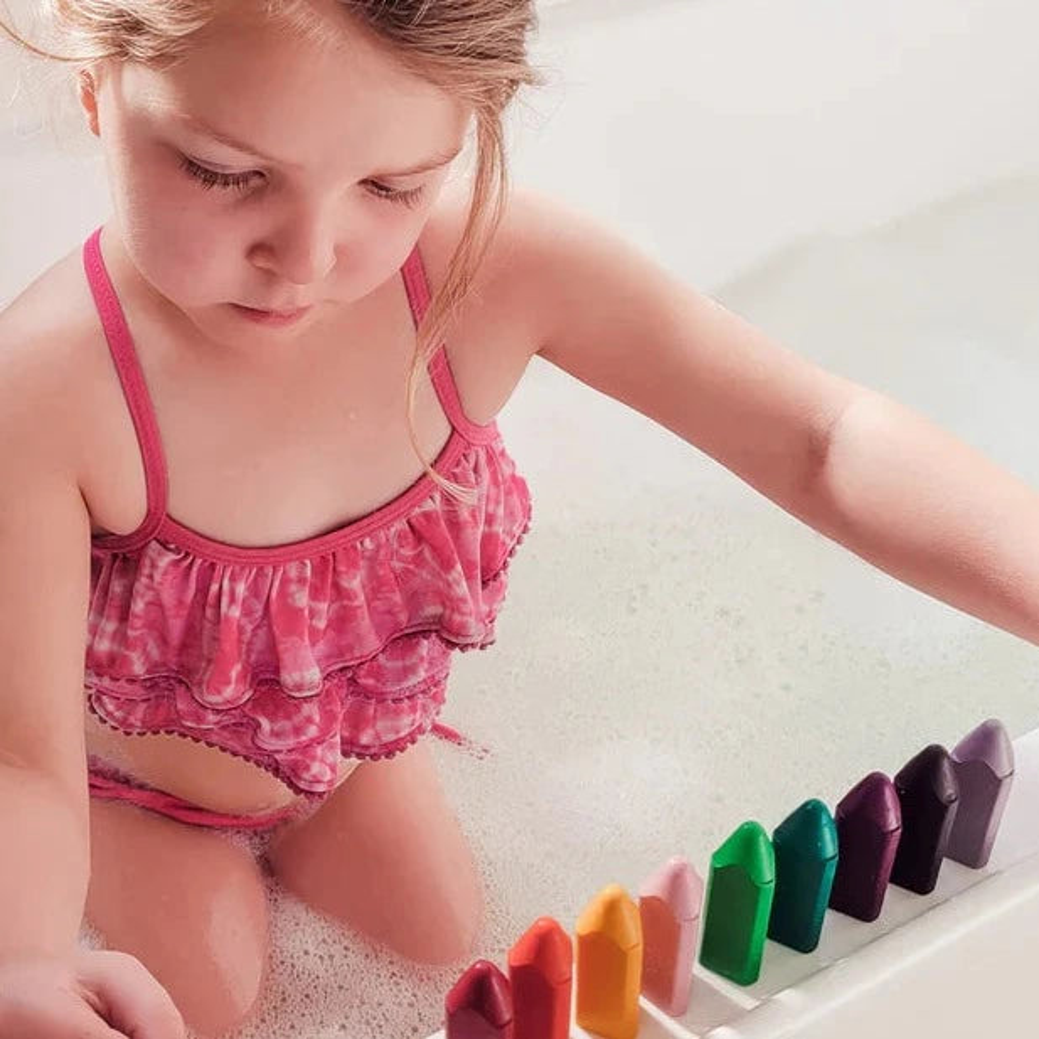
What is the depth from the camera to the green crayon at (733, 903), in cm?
92.8
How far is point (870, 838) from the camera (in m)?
0.949
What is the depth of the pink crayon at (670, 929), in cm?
92.1
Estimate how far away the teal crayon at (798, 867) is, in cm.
93.8
